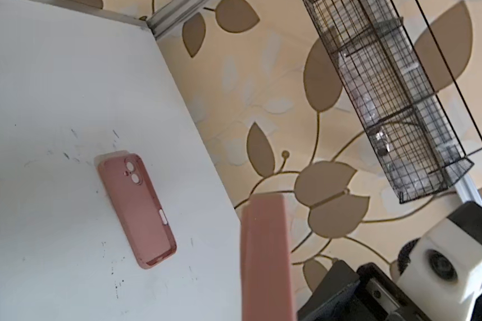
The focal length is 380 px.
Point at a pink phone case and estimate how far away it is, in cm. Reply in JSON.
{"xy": [128, 184], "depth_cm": 52.5}
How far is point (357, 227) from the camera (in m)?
0.754
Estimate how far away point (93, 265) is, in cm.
43.2
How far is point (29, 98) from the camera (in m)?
0.452
